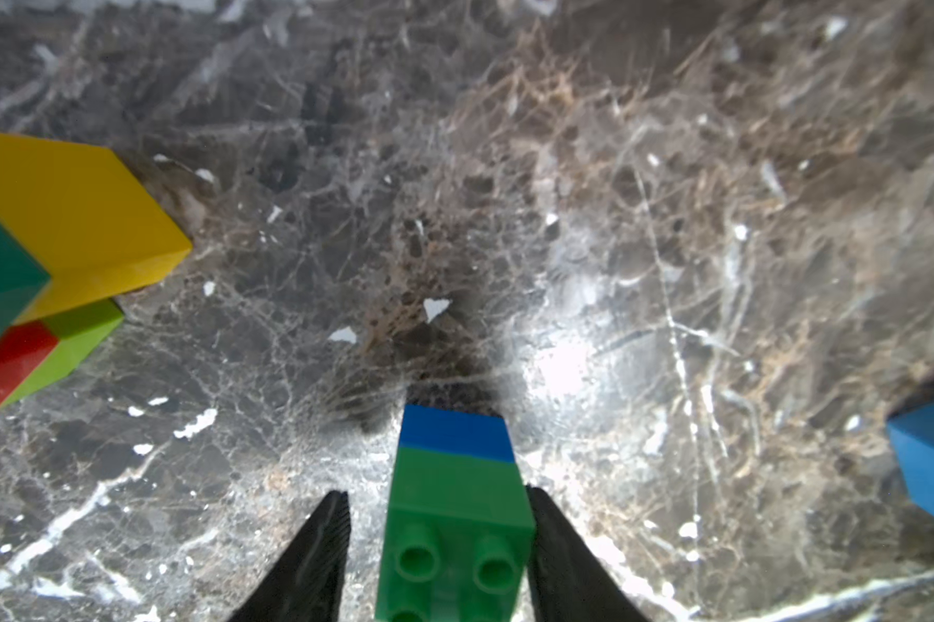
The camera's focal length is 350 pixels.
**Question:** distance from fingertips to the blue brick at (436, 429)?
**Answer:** Close to 1.8 centimetres.

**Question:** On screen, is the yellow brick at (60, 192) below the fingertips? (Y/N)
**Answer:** N.

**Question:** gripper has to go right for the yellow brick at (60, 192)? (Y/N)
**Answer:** N

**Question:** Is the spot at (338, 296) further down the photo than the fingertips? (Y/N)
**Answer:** N.

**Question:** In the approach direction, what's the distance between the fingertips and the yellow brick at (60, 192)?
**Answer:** About 1.4 centimetres.

